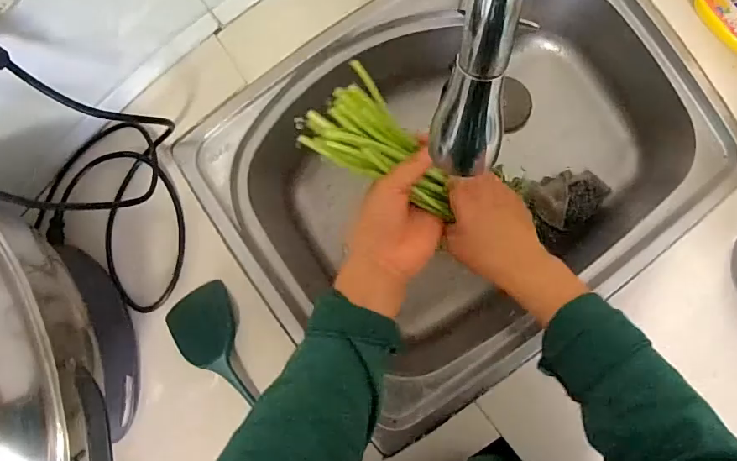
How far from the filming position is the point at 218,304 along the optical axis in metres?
0.534

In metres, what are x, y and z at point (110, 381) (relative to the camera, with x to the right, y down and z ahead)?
(-0.301, 0.166, 0.522)

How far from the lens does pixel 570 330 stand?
0.337 m

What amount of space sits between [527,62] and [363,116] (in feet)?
1.247

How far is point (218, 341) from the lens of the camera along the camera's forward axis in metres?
0.520

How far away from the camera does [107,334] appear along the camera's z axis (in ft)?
1.745

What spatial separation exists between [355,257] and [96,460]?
0.266m

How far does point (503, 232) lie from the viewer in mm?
392

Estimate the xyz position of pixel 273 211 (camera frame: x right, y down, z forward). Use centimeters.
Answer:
(-12.6, -2.5, 67.8)

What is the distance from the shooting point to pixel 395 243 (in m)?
0.403

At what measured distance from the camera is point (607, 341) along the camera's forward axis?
0.315 m

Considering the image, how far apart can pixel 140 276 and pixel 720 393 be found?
73.1 cm

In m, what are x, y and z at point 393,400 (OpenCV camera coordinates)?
(0.024, 0.187, 0.548)

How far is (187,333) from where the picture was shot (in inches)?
20.94

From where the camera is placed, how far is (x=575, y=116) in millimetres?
688
